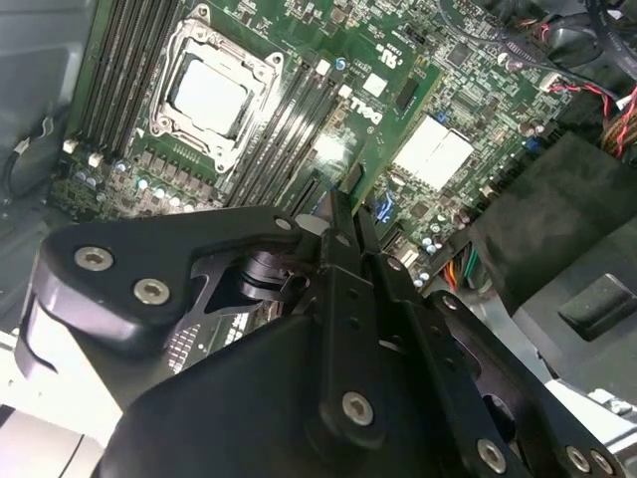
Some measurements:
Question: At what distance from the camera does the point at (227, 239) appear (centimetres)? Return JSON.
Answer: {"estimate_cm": 9.8}

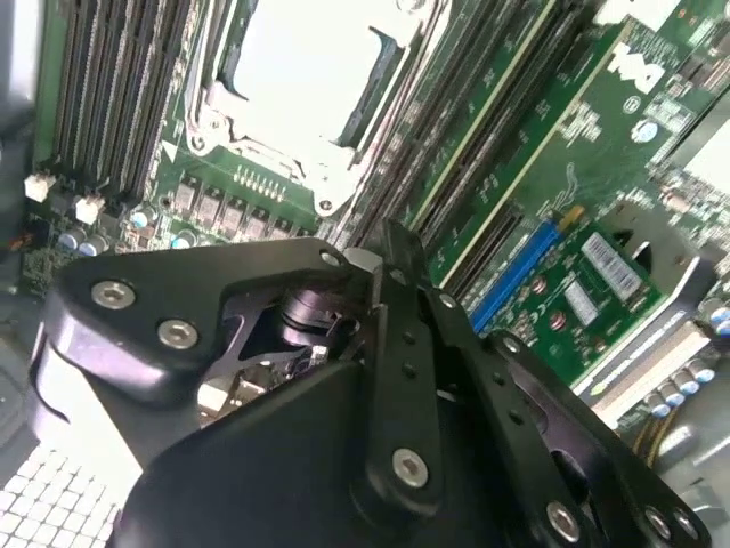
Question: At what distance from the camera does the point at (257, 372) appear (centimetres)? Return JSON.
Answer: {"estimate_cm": 23.1}

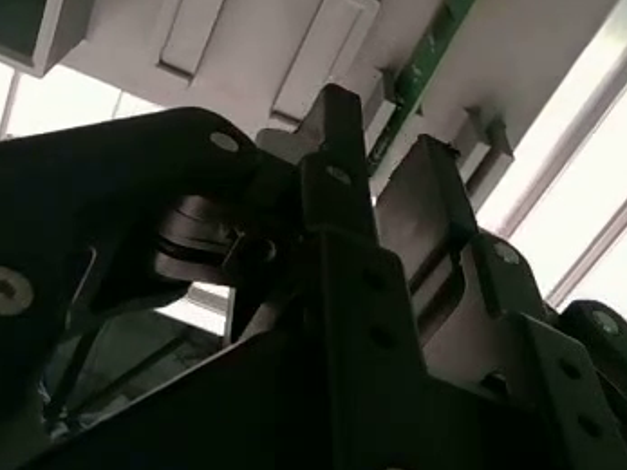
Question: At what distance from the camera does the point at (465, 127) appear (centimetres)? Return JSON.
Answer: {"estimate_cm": 25.8}

